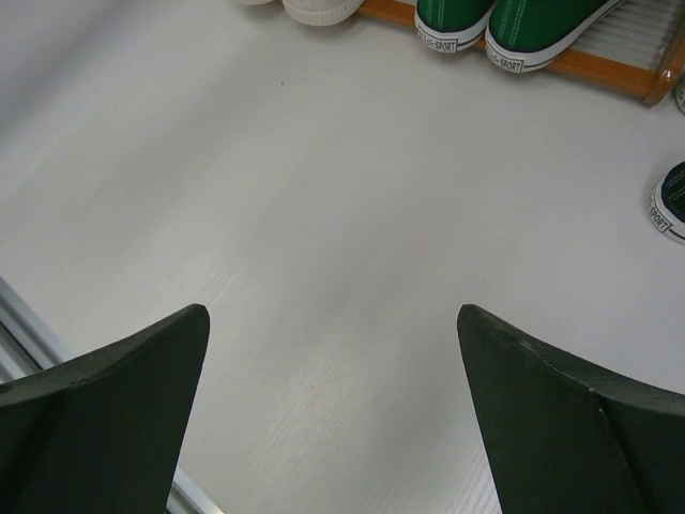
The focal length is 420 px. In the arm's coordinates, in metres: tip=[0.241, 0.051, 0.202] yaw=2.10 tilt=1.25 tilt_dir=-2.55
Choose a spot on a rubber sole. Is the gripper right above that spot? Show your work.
Rubber sole: at (512, 61)
Where the gripper would land: (373, 376)
Offset right in the picture ≈ 0.128 m
Offset up in the picture ≈ 0.253 m
Picture right, in the arm's axes = (cos(yaw), sin(yaw)) = (cos(2.10), sin(2.10)) = (-0.505, 0.863)
Picture up, in the arm's axes = (-sin(yaw), cos(yaw)) = (-0.863, -0.505)
Move = offset right × picture right + offset up × picture up = 0.128 × (-0.505, 0.863) + 0.253 × (-0.863, -0.505) = (-0.283, -0.017) m
New position = tip + move = (0.241, 0.051) + (-0.283, -0.017) = (-0.042, 0.034) m
Distance to move = √((-0.283)² + (-0.017)²) = 0.284 m
Lined up (within 0.02 m)? 0.284 ≥ 0.02, so no
